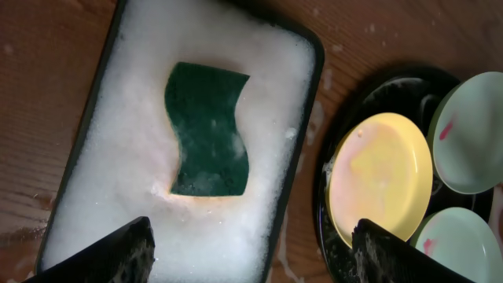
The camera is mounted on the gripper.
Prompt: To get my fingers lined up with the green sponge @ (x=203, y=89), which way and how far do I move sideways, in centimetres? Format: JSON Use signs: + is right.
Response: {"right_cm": -4.3}

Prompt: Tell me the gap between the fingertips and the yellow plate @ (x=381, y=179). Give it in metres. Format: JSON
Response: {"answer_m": 0.306}

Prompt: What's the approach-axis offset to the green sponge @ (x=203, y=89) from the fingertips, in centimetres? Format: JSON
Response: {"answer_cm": 14.7}

